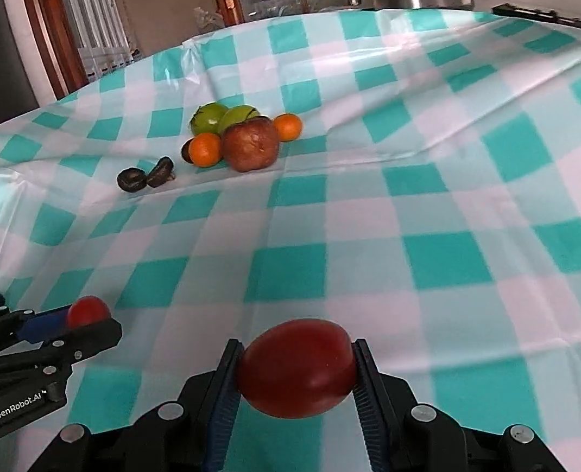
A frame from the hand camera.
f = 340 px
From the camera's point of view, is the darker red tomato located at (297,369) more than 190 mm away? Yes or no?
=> no
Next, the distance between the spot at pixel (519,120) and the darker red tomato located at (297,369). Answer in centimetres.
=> 30.6 cm
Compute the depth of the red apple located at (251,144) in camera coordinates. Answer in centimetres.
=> Somewhere near 35.0 cm.
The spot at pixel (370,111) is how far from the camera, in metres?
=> 0.393 m, roughly.
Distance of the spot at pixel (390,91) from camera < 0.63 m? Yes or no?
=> yes
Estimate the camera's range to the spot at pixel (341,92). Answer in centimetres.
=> I'd estimate 44.9 cm.
